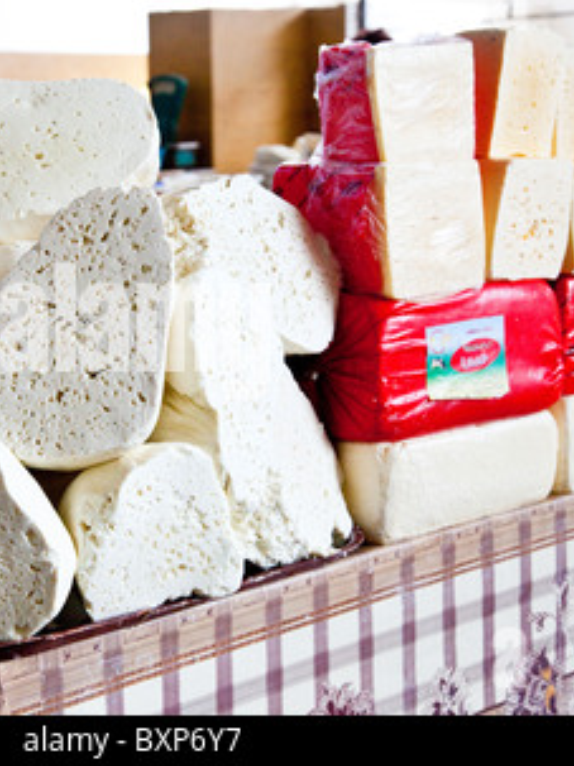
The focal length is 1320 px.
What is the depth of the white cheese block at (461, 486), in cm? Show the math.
Opposite edges: (344, 496), (558, 461)
Actual size: about 30.1 cm
Size in pixels = sqrt((558 - 344)^2 + (496 - 461)^2) = 217 px
Depth = focal length * actual size / size in pixels = 1320 * 30.1 / 217 = 183.1 cm
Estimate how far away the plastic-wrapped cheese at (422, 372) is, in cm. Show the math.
Opposite edges: (310, 372), (564, 353)
Actual size: about 35.1 cm
Size in pixels = sqrt((564 - 310)^2 + (372 - 353)^2) = 255 px
Depth = focal length * actual size / size in pixels = 1320 * 35.1 / 255 = 181.7 cm
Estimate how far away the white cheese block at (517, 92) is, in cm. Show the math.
Opposite edges: (510, 25), (510, 160)
Actual size: about 19.5 cm
Size in pixels = 160 - 25 = 135 px
Depth = focal length * actual size / size in pixels = 1320 * 19.5 / 135 = 190.7 cm
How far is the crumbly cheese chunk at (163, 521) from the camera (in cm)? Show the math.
Opposite edges: (72, 539), (229, 508)
Actual size: about 18.3 cm
Size in pixels = sqrt((229 - 72)^2 + (539 - 508)^2) = 160 px
Depth = focal length * actual size / size in pixels = 1320 * 18.3 / 160 = 151.0 cm
